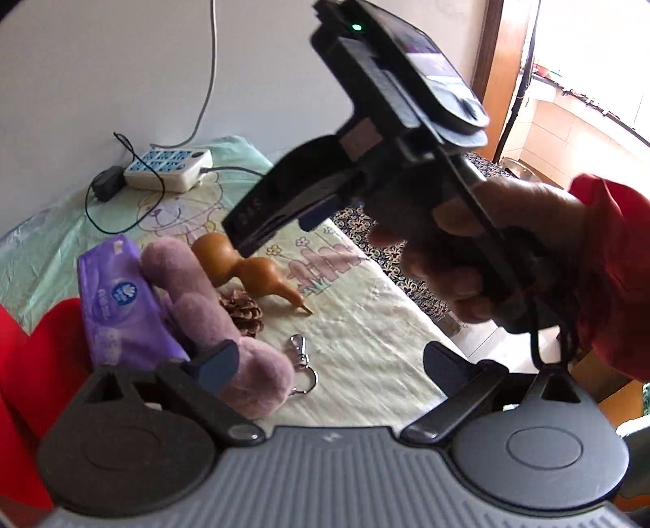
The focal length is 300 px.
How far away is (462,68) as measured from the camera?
32.48 inches

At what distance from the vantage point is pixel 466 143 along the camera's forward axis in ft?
0.336

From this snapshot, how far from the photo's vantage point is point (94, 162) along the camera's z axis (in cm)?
41.6

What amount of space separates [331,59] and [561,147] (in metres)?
2.471

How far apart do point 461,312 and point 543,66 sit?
1.816 m

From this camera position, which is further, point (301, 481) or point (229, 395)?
point (229, 395)

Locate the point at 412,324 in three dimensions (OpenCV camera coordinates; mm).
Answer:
(75, 53, 286)

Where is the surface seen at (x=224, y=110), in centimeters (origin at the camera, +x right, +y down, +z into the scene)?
(-22.8, -33.0, 53.4)

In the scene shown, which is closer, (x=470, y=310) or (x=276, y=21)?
(x=470, y=310)

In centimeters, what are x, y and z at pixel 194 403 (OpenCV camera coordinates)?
(-3.7, 3.5, 6.8)

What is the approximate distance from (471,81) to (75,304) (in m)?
1.255

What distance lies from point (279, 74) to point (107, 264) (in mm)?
555

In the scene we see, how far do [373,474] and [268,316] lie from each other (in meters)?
0.247

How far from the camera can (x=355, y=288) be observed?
0.313 m

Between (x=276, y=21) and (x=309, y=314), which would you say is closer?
(x=309, y=314)

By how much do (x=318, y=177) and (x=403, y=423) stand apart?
0.200 metres

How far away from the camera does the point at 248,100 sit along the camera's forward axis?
0.553m

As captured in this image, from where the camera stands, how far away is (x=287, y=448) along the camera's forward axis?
5.4 cm

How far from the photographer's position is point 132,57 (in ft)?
1.124

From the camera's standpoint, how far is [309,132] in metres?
0.698

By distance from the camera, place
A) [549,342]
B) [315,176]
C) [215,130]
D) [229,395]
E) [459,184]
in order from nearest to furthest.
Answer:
[459,184] → [315,176] → [229,395] → [215,130] → [549,342]

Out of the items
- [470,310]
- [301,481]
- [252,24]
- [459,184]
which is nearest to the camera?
[301,481]

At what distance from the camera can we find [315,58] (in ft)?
1.860
